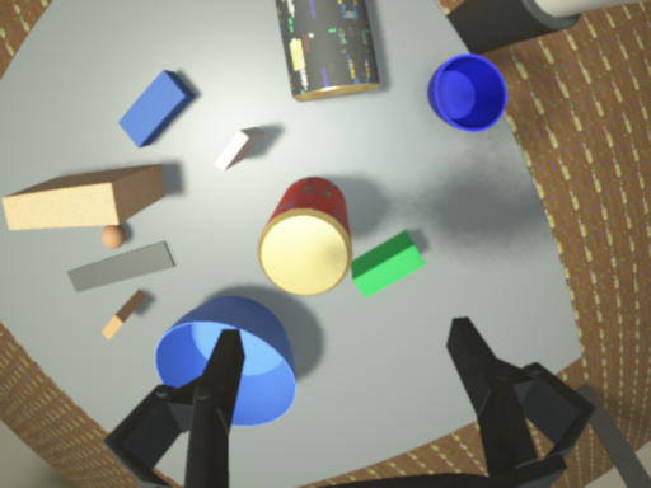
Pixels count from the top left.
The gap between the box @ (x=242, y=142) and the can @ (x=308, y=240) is 5.2 cm.
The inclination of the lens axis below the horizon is 68 degrees.
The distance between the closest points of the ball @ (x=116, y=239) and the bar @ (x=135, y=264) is 1.4 cm.
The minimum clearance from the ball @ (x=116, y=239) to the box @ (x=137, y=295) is 6.3 cm.
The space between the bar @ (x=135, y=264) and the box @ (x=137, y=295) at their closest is 1.7 cm.
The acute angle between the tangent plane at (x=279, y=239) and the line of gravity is 90 degrees.
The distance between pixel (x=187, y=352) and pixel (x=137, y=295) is 9.5 cm.
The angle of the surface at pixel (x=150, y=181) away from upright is 0 degrees.
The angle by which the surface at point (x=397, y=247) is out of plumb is 1 degree.
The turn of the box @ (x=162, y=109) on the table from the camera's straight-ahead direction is 49 degrees.
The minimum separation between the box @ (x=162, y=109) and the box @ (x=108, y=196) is 2.1 cm.
